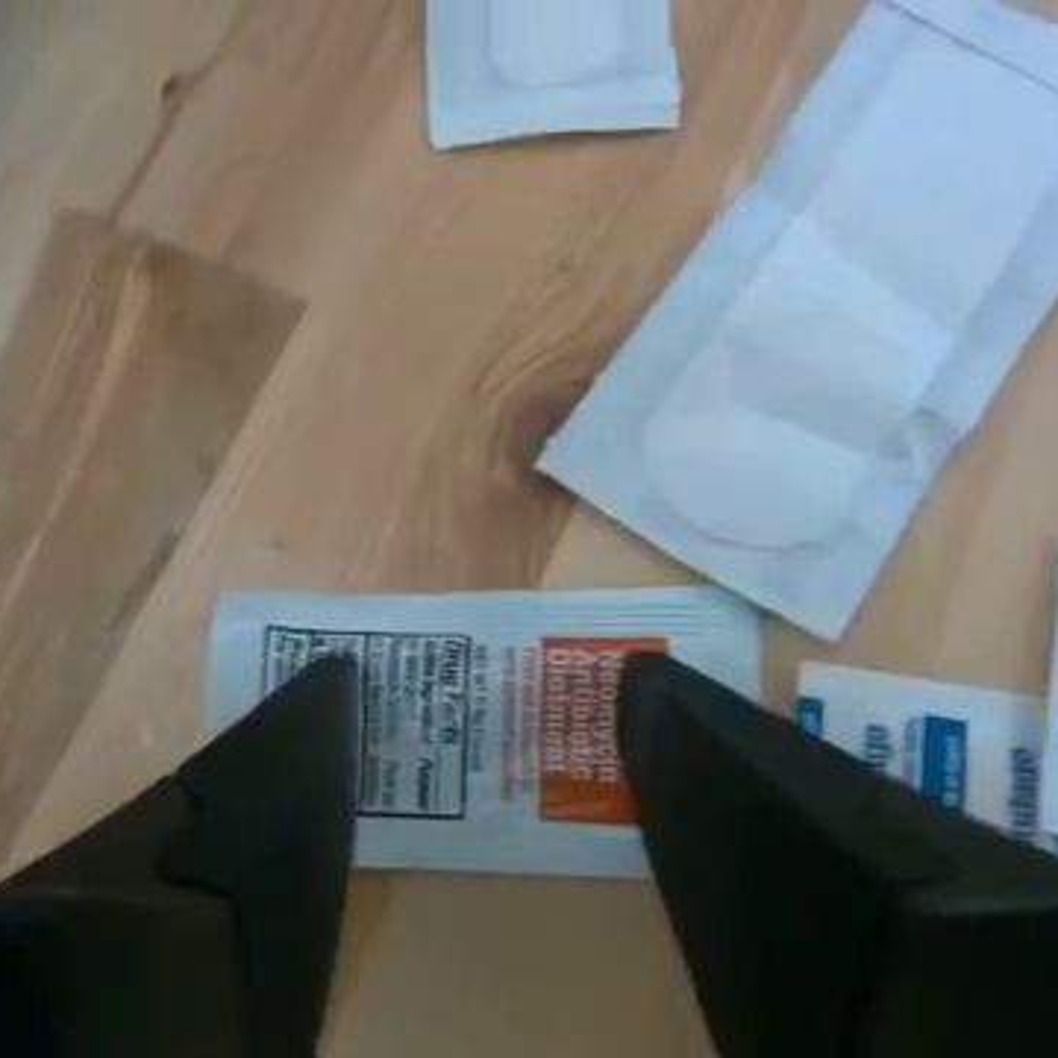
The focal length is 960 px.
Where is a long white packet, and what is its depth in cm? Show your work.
Location: (495, 789)
Edge pixels: (483, 595), (483, 871)
Size in pixels = 871 - 595 = 276 px
True size ≈ 3.0 cm
Distance from the camera = focal length × true size / size in pixels = 960 × 3.0 / 276 = 10.4 cm
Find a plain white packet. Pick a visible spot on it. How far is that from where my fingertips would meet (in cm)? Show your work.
Where the fingertips would meet: pixel (500, 705), depth ≈ 11.0 cm
Plain white packet: pixel (780, 409), depth ≈ 10.7 cm
Forward = object depth - fingertip depth = 10.7 - 11.0 = -0.3 cm
Right of the fingertips ≈ 3.1 cm
Down from the fingertips ≈ -3.4 cm
Straight-line distance = √(forward² + right² + down²) = √((-0.3)² + 3.1² + (-3.4)²) = 4.6 cm
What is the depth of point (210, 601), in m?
0.111
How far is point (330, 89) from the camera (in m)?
0.123
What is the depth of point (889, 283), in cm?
10.9
